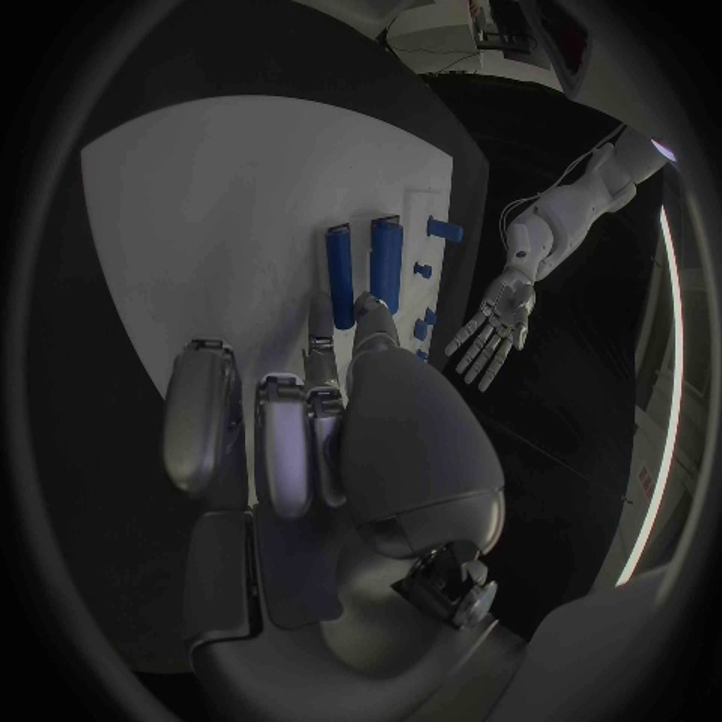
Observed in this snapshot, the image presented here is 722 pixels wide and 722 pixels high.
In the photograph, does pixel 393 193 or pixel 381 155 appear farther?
pixel 393 193

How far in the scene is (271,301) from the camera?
0.119 metres

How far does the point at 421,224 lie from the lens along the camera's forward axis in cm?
21.8

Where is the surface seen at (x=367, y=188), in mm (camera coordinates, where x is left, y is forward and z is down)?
(-10, 146, -114)

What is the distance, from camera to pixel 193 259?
2.97 inches

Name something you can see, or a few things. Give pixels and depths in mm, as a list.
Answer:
- thicker blue block (385, 260): 148 mm
- board (196, 211): 69 mm
- slim blue bar (342, 274): 128 mm

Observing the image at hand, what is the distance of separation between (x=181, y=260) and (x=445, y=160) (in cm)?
34.0

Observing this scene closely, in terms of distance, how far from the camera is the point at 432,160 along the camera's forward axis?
0.669ft

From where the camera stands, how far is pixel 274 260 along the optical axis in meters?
0.111

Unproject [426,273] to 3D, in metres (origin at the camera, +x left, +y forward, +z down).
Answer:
(-0.084, 0.225, -0.084)

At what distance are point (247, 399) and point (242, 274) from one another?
65mm

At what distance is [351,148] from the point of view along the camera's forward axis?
0.395 ft

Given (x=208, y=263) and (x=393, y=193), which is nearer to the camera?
(x=208, y=263)

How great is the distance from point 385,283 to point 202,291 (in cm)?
12.8

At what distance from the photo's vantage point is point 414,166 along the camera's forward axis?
0.181 meters

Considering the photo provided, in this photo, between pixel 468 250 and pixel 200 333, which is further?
pixel 468 250

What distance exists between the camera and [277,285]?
0.118 metres

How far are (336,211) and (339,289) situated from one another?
0.159 ft
